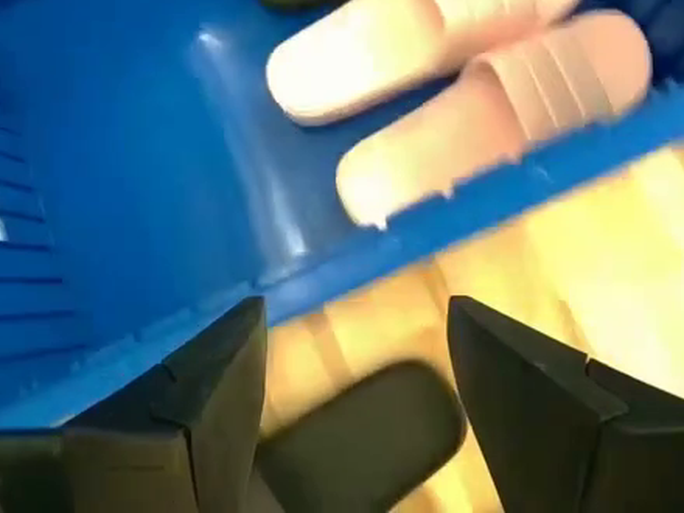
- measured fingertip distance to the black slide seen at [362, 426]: 12.0 inches.
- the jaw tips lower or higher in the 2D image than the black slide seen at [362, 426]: Higher.
